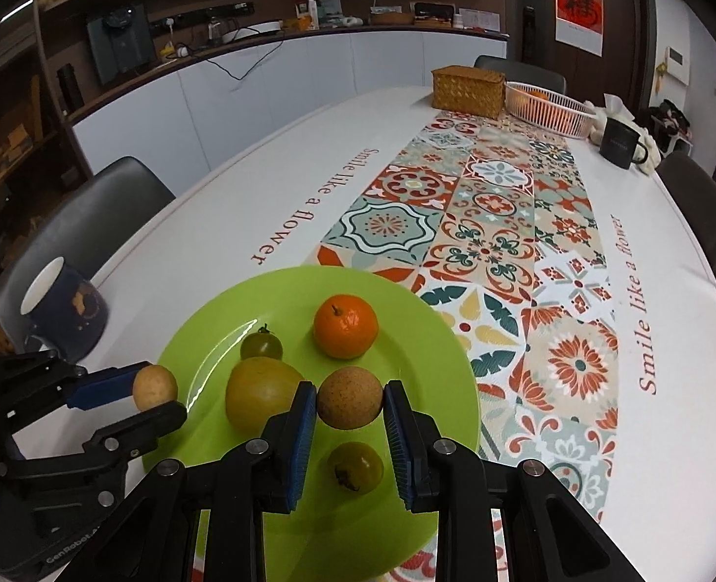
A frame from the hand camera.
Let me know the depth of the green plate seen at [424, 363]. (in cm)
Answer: I'd say 17.8 cm.
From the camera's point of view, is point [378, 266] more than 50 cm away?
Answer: no
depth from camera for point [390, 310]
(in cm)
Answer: About 20.6 cm.
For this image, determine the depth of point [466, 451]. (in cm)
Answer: 7.5 cm or so.
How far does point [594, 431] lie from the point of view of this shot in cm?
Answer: Roughly 14.4 cm.
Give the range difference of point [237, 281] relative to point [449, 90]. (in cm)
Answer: Around -28.6 cm, I think.
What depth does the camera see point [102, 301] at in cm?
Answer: About 24.4 cm from the camera.
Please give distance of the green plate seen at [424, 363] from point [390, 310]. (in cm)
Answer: Approximately 4.5 cm.
